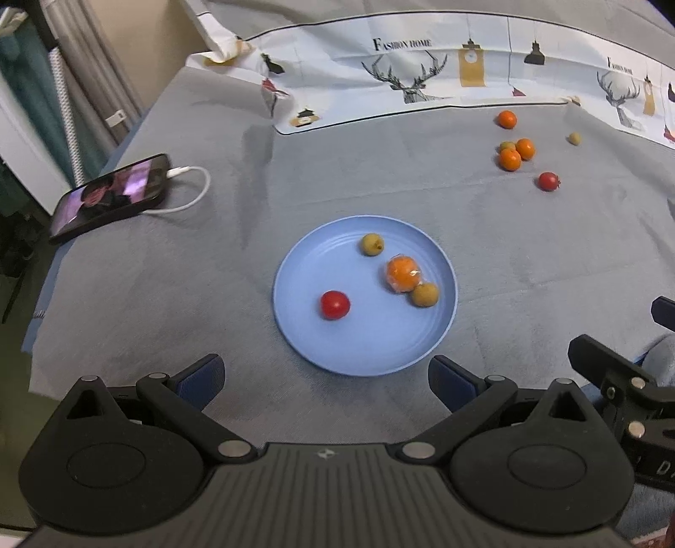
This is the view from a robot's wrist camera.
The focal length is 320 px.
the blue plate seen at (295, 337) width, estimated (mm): 200
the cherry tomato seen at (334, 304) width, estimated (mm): 33
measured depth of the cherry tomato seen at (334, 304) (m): 0.326
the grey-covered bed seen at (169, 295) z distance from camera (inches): 9.9
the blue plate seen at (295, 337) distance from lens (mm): 318
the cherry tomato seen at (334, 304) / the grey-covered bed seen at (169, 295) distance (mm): 165
